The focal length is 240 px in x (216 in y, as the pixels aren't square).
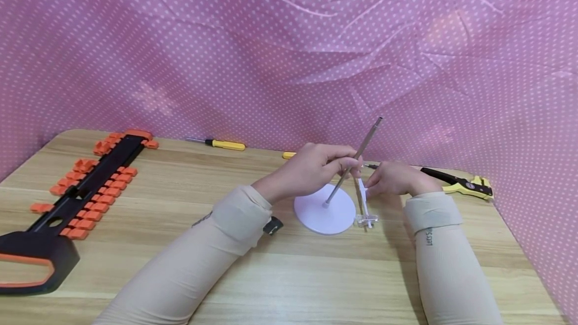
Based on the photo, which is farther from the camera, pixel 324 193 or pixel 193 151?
pixel 193 151

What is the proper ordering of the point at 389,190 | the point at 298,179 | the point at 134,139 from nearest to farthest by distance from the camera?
the point at 298,179, the point at 389,190, the point at 134,139

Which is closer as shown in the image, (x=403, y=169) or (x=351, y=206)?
(x=403, y=169)

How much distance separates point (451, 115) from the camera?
0.485 m

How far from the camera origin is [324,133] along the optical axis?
1.734 ft

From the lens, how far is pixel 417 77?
1.348ft

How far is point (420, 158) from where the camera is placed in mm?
599

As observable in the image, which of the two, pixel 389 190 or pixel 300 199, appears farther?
pixel 300 199

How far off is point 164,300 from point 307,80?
39.3cm

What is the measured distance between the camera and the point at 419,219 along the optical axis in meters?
0.368

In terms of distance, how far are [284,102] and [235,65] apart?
115mm

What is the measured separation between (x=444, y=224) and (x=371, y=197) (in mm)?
177

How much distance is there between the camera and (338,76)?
40.0cm

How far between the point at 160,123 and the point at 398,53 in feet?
1.642

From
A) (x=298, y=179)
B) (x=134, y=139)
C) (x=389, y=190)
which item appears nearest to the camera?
(x=298, y=179)

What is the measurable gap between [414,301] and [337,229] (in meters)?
0.175

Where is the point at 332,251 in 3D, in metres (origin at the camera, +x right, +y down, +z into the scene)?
(0.078, 0.176, 0.422)

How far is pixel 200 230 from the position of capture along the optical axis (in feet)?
0.960

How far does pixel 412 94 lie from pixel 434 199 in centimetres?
22.2

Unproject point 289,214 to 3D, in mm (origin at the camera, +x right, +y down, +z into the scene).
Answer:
(3, 112, 464)

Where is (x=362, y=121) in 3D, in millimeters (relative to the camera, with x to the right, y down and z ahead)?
(154, -95, 487)

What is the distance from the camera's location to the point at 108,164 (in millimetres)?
489

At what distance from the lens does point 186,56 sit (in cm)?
39.9
